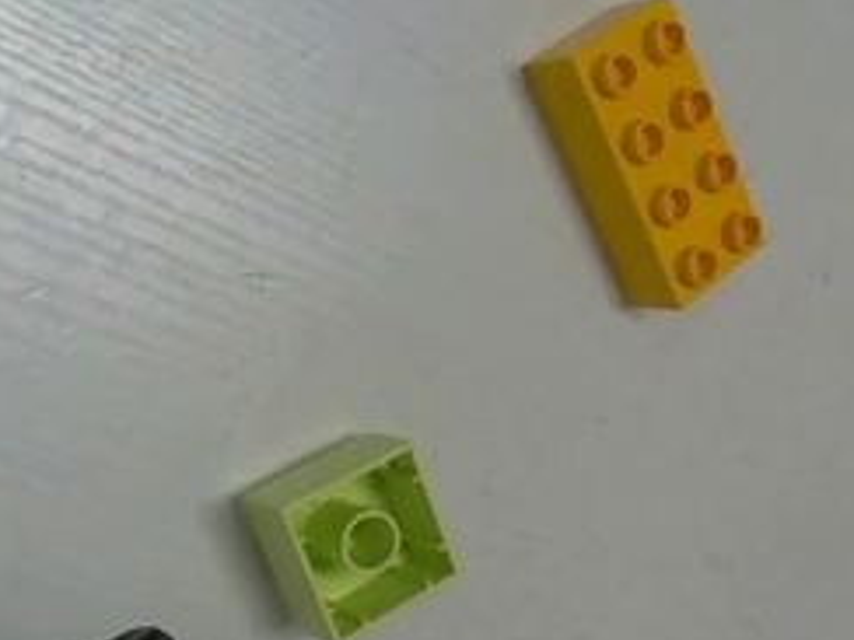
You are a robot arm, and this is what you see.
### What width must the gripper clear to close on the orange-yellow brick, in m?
That'd be about 0.036 m.

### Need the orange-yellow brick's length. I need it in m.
Around 0.065 m, longest side.

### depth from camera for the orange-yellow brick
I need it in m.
The depth is 0.300 m.

